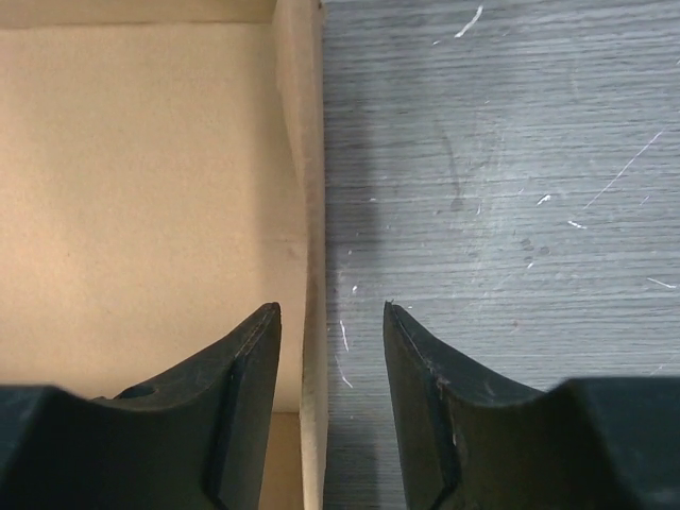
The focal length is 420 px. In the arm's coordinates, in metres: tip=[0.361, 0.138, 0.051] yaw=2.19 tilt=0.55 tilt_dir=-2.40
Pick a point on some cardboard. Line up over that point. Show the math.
Cardboard: at (162, 130)
Spot straight below the gripper: (335, 272)
Error right in the picture ≈ -0.070 m
Error up in the picture ≈ 0.061 m
Picture right, in the arm's axes = (cos(yaw), sin(yaw)) = (cos(2.19), sin(2.19)) = (-0.580, 0.814)
Picture up, in the arm's axes = (-sin(yaw), cos(yaw)) = (-0.814, -0.580)
Move = error right × picture right + error up × picture up = -0.070 × (-0.580, 0.814) + 0.061 × (-0.814, -0.580) = (-0.009, -0.092) m
New position = tip + move = (0.361, 0.138) + (-0.009, -0.092) = (0.352, 0.046) m
Length of the move = √((-0.009)² + (-0.092)²) = 0.092 m
Lined up already (within 0.02 m)? 0.092 ≥ 0.02, so no
